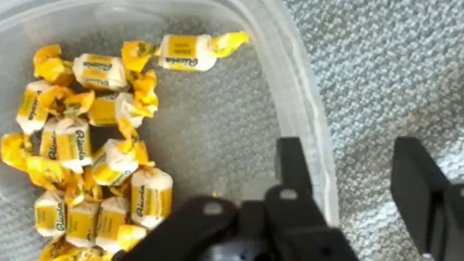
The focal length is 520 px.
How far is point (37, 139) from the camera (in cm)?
24.9
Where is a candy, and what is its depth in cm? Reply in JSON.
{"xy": [150, 180], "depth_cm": 22.9}
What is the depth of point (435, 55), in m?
0.207
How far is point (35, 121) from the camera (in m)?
0.239
